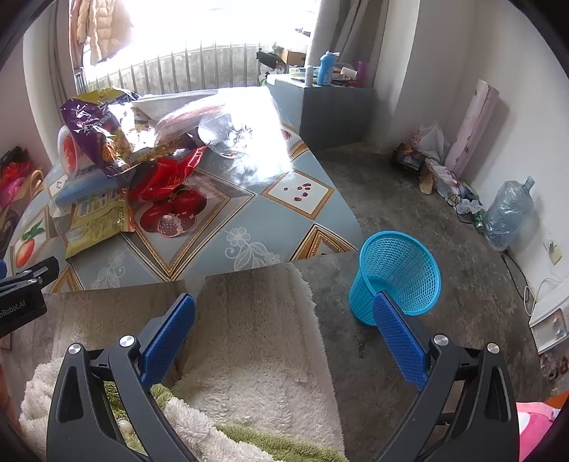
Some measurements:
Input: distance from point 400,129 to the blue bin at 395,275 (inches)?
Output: Approx. 40.7 inches
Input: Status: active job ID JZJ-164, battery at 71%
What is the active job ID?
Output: JZJ-164
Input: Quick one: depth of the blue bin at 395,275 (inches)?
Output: Approx. 25.6 inches
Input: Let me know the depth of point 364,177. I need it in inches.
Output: Approx. 42.7 inches
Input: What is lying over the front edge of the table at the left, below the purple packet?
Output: It is a yellowish-green packet.
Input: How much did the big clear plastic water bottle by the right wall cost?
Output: The photo doesn't show what the bottle cost, so I can't tell.
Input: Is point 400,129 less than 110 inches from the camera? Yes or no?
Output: Yes
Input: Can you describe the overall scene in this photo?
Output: A room with a grey floor is seen from above, with a patterned tablecloth on a table covered in packets and other clutter near a bright window. An open round container stands on the floor beside it, and a large clear bottle and a rolled-up item rest by the wall on the right. Blue-tipped gripper fingers reach in from the bottom of the view.
